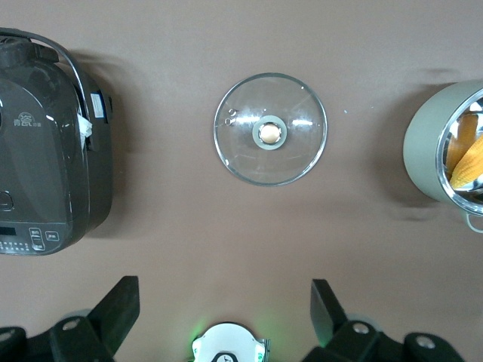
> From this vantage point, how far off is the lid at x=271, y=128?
57 centimeters.
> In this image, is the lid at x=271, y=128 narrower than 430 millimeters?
Yes.
